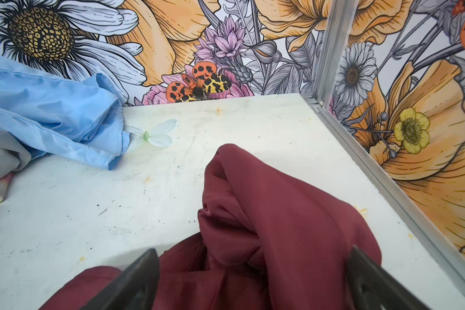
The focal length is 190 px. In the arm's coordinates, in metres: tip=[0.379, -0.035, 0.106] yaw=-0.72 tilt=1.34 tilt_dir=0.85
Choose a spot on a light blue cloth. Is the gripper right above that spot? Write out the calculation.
Light blue cloth: pixel (62, 115)
Where the gripper would land: (250, 296)
Gap right in the image: about -0.323 m
Gap up in the image: about 0.249 m
Image right, in the arm's axes = (cos(yaw), sin(yaw)) = (cos(-0.72), sin(-0.72)) = (0.752, -0.659)
Image up, in the arm's axes = (-sin(yaw), cos(yaw)) = (0.659, 0.752)
Move = gap right * image right + gap up * image up = -0.323 * (0.752, -0.659) + 0.249 * (0.659, 0.752) = (-0.079, 0.400) m
Goal = tip + move = (0.379, -0.035) + (-0.079, 0.400) = (0.300, 0.365) m
Length of the move = sqrt((-0.079)^2 + 0.400^2) = 0.408 m
Lined up (within 0.02 m)? 0.408 >= 0.02, so no
